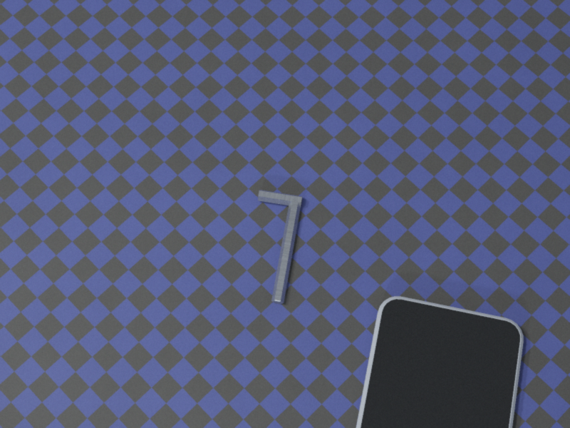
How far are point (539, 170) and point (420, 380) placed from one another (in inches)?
5.54

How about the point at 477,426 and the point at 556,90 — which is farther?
the point at 556,90

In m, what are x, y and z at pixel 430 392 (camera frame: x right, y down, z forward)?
(0.073, 0.090, 0.498)

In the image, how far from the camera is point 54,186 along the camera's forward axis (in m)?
0.55

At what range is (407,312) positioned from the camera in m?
0.51

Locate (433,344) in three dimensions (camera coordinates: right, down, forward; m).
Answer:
(0.076, 0.067, 0.507)

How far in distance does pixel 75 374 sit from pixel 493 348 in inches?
8.46

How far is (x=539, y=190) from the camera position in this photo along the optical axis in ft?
1.80

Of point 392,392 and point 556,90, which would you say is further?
point 556,90

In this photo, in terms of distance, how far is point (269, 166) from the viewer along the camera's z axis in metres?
0.55

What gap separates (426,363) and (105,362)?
16.5 cm

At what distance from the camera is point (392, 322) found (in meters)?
0.51

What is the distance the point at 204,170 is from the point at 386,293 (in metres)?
0.12

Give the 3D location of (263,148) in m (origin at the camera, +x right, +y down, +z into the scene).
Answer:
(-0.012, -0.037, 0.557)

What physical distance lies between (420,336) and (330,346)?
4.7cm

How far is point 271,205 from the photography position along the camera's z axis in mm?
544

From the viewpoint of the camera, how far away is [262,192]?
541mm

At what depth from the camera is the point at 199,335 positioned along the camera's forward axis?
1.698ft

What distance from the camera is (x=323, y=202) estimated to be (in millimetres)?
545

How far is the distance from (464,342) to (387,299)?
4.5 cm
